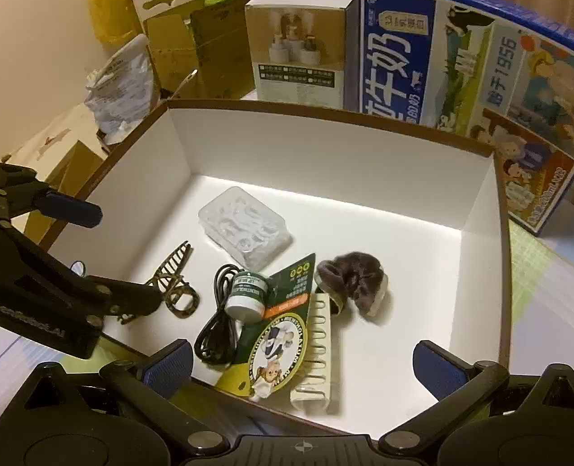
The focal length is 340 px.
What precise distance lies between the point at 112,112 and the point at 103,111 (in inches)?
1.30

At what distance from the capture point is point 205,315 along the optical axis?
29.9cm

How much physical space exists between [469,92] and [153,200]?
0.358 meters

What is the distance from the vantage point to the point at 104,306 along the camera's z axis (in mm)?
137

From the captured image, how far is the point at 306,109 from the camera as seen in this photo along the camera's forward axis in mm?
292

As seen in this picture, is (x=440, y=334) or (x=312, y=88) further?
(x=312, y=88)

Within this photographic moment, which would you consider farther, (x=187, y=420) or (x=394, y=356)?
(x=394, y=356)

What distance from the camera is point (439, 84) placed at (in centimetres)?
30.4

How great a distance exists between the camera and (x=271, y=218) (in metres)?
0.329

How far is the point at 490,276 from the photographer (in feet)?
0.656

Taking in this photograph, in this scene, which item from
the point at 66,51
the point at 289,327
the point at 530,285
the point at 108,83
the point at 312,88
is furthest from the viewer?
the point at 66,51

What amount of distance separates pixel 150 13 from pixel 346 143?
1242 millimetres

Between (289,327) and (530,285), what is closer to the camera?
(289,327)

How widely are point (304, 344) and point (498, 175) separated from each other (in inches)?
7.83

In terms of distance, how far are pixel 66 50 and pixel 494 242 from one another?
5.539 feet

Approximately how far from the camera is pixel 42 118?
1.220 metres

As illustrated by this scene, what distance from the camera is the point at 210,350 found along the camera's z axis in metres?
0.263

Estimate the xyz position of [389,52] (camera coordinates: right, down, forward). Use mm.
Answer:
(109, -203, 323)

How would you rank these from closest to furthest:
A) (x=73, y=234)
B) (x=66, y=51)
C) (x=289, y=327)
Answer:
(x=289, y=327) < (x=73, y=234) < (x=66, y=51)

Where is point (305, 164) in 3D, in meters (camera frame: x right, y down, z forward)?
(0.018, -0.071, 0.344)

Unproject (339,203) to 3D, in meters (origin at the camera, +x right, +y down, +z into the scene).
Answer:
(0.057, -0.033, 0.367)

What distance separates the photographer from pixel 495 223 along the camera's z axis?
212 millimetres

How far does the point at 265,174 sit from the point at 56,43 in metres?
1.446
